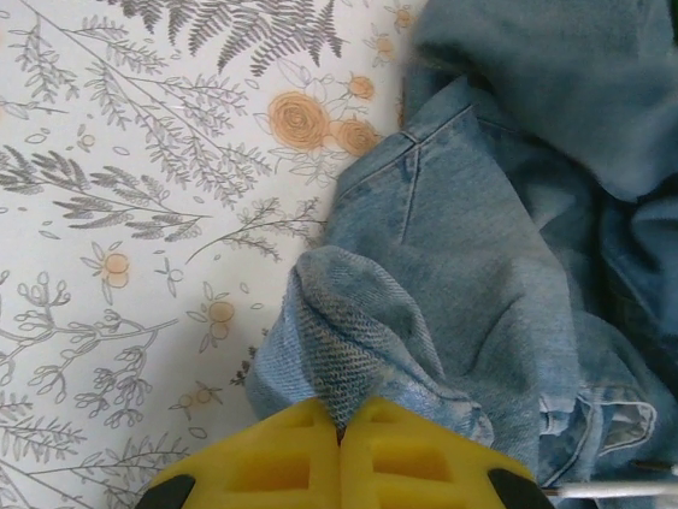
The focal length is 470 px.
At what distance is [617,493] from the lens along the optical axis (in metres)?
0.251

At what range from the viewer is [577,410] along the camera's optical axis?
0.261 m

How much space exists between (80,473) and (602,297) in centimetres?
33.0

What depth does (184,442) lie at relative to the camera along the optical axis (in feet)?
0.748

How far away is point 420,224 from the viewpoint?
0.923ft

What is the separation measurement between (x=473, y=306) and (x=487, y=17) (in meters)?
0.226

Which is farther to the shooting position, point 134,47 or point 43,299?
point 134,47

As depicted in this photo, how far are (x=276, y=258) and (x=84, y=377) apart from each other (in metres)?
0.112

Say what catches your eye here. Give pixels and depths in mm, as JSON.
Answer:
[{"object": "trousers", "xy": [484, 236], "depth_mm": 271}]

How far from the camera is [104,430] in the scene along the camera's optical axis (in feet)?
0.707

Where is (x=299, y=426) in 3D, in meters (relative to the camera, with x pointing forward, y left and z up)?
(0.079, 0.007, -0.029)

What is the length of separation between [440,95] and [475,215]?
0.089 m

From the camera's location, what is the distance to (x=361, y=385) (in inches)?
3.43

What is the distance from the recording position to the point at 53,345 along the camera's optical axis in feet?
0.704

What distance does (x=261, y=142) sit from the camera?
28.1 cm

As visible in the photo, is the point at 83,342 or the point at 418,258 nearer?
the point at 83,342

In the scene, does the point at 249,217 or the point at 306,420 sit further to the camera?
the point at 249,217

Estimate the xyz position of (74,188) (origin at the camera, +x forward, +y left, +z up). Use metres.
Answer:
(0.233, 0.134, 0.033)
